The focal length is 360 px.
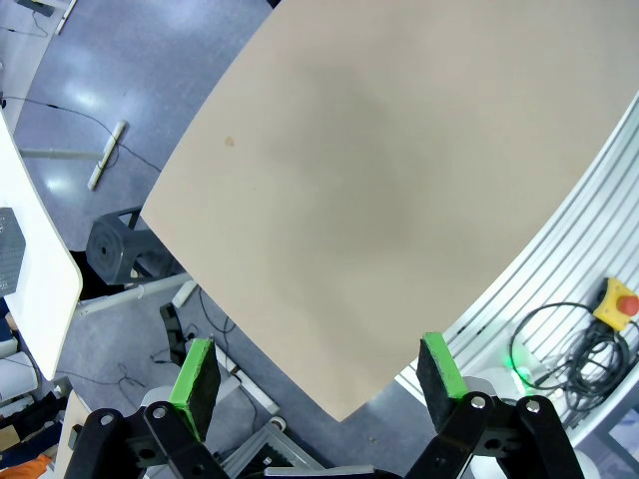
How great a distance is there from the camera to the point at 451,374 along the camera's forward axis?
130 mm

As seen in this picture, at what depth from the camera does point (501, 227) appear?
0.500 m

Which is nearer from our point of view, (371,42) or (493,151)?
(493,151)

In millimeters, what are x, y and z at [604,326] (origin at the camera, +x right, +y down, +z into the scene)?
(556, 156, 537)

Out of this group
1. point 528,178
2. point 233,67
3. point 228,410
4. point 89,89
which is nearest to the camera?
point 528,178

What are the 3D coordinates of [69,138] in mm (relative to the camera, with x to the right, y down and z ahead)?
(-1786, -779, 2084)

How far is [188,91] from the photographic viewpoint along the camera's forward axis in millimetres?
1691

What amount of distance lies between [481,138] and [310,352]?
0.459 m

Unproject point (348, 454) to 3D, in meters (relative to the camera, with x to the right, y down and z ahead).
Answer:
(0.153, 1.061, 1.643)

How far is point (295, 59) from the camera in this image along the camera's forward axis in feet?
1.889

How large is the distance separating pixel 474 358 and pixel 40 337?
133.7cm

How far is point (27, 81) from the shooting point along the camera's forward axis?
2.239 metres

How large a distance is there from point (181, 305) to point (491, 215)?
5.600 ft

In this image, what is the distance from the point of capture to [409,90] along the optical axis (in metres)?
0.521

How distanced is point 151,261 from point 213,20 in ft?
4.430

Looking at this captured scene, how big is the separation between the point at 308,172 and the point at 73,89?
2512 mm

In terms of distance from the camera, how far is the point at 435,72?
0.503 metres

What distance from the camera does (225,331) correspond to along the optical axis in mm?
1783

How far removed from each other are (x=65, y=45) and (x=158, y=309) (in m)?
2.272

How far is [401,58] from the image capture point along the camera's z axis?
0.517m

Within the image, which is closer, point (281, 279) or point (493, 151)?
point (493, 151)

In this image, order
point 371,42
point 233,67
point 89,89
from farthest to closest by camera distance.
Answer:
point 89,89 → point 233,67 → point 371,42

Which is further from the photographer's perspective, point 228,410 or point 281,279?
point 228,410
